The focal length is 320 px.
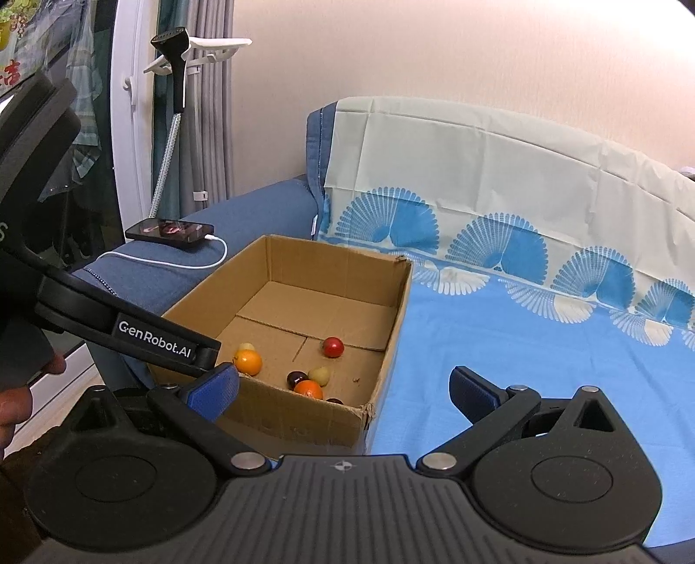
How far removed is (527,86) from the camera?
27.01 inches

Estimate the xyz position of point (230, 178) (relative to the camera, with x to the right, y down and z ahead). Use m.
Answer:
(-0.448, -0.438, 1.161)

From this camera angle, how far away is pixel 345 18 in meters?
0.762

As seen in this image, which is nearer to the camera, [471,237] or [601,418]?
[601,418]

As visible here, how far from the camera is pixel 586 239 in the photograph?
0.663 metres

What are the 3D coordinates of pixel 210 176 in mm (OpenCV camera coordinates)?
(-483, -411, 1051)

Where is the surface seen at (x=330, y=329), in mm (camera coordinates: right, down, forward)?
(-24, 65, 539)

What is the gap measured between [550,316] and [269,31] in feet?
4.067

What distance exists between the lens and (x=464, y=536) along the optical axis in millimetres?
36

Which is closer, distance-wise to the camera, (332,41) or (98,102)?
(332,41)

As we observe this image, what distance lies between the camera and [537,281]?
0.740 m

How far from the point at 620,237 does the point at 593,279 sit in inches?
5.50

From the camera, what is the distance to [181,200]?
939 mm

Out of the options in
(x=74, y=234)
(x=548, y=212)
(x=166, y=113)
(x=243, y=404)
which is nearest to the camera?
(x=243, y=404)

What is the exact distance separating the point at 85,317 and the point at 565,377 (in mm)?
640

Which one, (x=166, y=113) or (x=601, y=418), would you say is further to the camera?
(x=166, y=113)

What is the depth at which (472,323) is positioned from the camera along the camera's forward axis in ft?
2.007

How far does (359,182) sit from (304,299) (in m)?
0.381

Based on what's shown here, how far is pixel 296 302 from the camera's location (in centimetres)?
59.8

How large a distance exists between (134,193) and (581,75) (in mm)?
1566

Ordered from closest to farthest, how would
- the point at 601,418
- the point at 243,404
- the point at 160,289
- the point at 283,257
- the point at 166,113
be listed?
1. the point at 601,418
2. the point at 243,404
3. the point at 160,289
4. the point at 283,257
5. the point at 166,113

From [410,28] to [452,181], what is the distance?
20.38 inches

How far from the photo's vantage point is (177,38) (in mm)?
558
